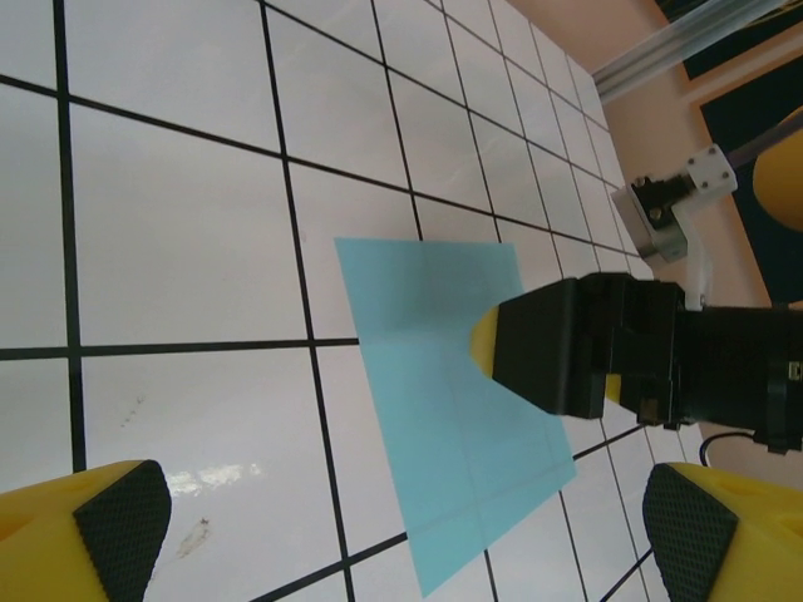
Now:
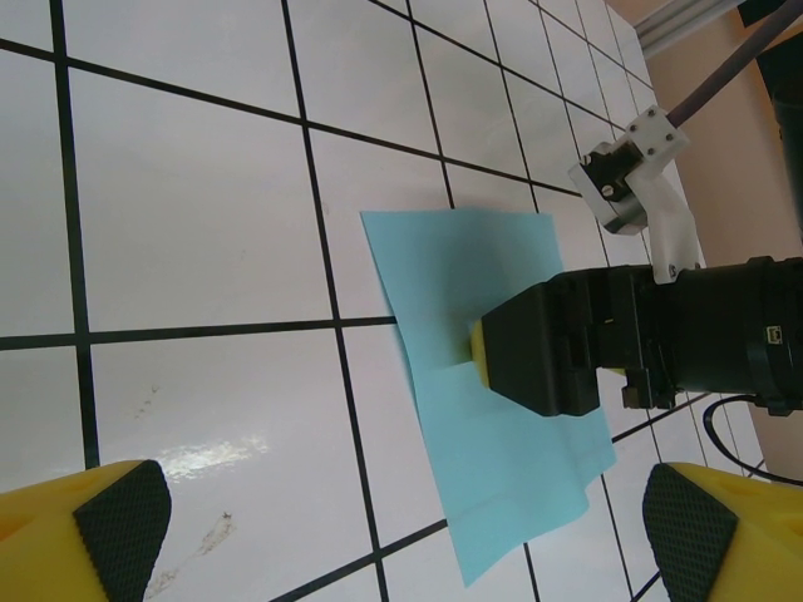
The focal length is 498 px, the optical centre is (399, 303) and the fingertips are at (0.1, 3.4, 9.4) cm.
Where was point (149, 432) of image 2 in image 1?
[134, 440]
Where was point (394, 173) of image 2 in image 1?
[367, 204]
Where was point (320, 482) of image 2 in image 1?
[293, 492]
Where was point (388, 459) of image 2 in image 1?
[356, 473]
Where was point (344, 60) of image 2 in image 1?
[322, 100]
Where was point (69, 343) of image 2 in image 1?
[62, 355]
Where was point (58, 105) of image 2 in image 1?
[59, 139]
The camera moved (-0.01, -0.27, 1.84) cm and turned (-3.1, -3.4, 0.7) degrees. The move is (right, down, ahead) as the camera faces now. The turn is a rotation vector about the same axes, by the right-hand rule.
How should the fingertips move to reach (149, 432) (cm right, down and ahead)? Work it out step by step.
In image 1: (134, 440)
Lens distortion: small
Without the rotation = (134, 440) rotated by (3.1, 3.4, -0.7) degrees = (175, 411)
Disparity in x = 175 - 149 = 26 px
Pixels from centre = 175 - 399 = -224 px
Depth = (focal length × move right - pixels from centre × move ahead) / disparity = (498 × (-0.01) - (-224) × 1.84) / 26 = (-4.98 - (-412.16)) / 26 = 407.18 / 26 = 15.7 cm
Right of the camera = (x - centre x) × depth / focal length = (149 - 399) × 15.7 / 498 = -7.9 cm
Down from the camera = (y - centre y) × depth / focal length = (432 - 303) × 15.7 / 498 = 4.1 cm
Offset = (right, down, depth) - fingertips = (-7.9, 4.1, 15.7) - (0.1, 3.4, 9.4) = (-8.0, 0.7, 6.3) cm
Between the fingers? no
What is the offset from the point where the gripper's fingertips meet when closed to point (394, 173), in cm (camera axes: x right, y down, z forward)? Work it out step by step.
In image 1: (367, 204)
Lens distortion: small
Without the rotation = (367, 204) rotated by (3.1, 3.4, -0.7) degrees = (395, 176)
Disparity in y = 176 - 173 = 3 px, too small to triangulate
Depth ≈ 27.5 cm
Right of the camera = (x - centre x) × depth / focal length = (394 - 399) × 27.5 / 498 = -0.3 cm
Down from the camera = (y - centre y) × depth / focal length = (173 - 303) × 27.5 / 498 = -7.2 cm
Offset = (right, down, depth) - fingertips = (-0.3, -7.2, 27.5) - (0.1, 3.4, 9.4) = (-0.4, -10.6, 18.1) cm
Between the fingers? no
